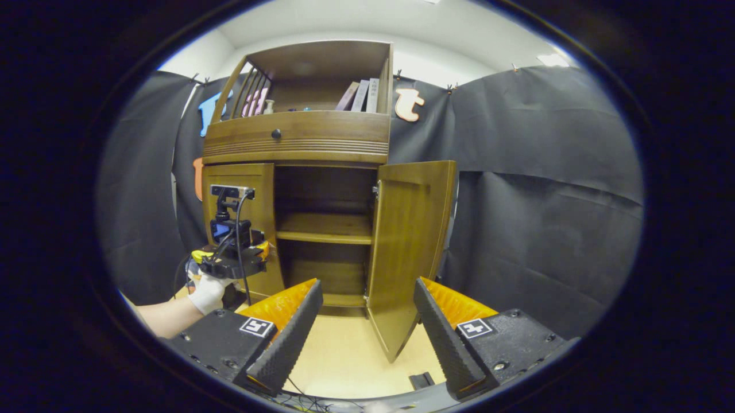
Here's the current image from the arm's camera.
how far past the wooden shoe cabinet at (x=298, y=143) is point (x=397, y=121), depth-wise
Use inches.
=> 21.5 inches
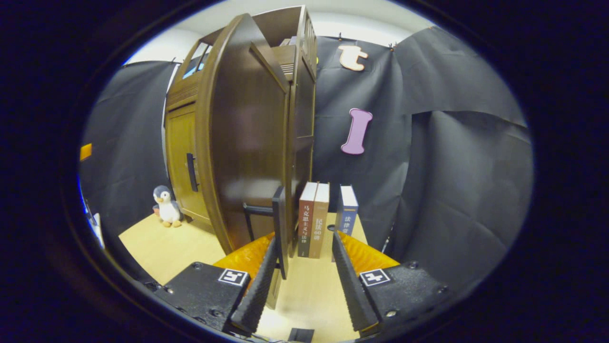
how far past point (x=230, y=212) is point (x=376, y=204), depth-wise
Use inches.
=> 32.6 inches
